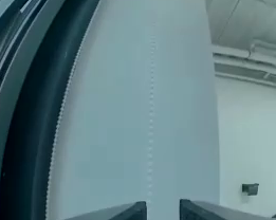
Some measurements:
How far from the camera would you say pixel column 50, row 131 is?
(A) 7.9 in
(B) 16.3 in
A
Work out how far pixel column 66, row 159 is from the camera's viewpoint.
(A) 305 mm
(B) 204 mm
B
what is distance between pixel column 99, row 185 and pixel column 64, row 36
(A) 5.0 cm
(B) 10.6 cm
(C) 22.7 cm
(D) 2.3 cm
C
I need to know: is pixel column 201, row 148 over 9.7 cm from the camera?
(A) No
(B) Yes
B
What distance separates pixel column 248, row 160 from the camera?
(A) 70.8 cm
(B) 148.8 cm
B
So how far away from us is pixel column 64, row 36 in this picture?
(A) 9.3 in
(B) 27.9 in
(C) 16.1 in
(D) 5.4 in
A
